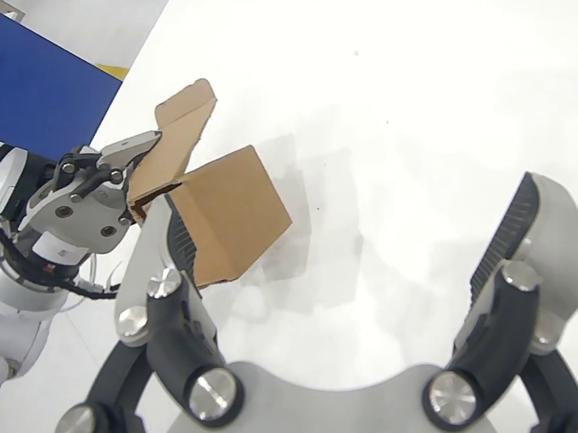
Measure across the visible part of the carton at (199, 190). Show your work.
Actual span ≈ 13.0 cm
Opposite edges: (161, 136), (251, 265)
Span in the image = √((251 − 161)² + (265 − 136)²) = 157 px
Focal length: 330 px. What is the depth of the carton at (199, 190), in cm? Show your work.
Distance = focal length × actual span ÷ span in the image = 330 × 13.0 ÷ 157 = 27.3 cm
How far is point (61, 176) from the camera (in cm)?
24.7
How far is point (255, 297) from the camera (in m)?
0.33
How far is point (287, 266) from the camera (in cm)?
32.6
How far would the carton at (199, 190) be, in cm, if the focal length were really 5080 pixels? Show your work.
Distance = focal length × actual span ÷ span in the image = 5080 × 13.0 ÷ 157 = 420.6 cm
